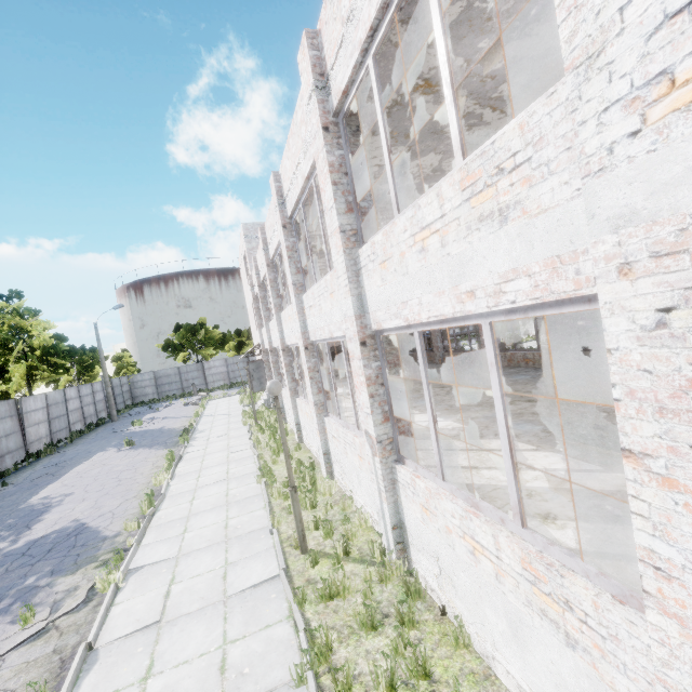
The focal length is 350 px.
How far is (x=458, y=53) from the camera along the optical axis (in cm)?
511

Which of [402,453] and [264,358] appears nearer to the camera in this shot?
[402,453]

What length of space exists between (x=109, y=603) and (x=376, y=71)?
957 cm

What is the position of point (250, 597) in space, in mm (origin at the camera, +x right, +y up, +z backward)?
(-1626, -4271, -5879)

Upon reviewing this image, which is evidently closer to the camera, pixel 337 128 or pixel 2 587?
pixel 337 128

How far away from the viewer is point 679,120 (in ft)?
4.92

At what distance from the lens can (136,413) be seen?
110 ft

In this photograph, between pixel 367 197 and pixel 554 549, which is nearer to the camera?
pixel 554 549

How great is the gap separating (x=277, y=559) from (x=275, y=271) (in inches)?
412

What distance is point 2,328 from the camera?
26.7m

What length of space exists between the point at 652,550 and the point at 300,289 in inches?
354

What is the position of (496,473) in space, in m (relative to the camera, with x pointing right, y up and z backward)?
(2.71, -2.28, -6.21)

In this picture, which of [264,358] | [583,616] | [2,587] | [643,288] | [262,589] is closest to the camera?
[643,288]

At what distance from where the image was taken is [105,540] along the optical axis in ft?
29.0

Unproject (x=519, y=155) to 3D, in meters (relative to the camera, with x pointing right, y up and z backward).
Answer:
(1.25, 1.37, -2.49)

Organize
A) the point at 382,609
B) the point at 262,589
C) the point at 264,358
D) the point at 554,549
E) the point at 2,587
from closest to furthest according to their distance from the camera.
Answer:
the point at 554,549 < the point at 382,609 < the point at 262,589 < the point at 2,587 < the point at 264,358

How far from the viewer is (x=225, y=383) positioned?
1823 inches

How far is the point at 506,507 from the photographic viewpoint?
5.09m

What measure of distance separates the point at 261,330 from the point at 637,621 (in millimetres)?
21939

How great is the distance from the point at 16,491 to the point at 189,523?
37.4 ft

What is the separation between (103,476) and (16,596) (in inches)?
324

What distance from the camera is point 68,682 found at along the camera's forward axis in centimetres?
465

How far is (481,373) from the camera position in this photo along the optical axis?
1620 cm
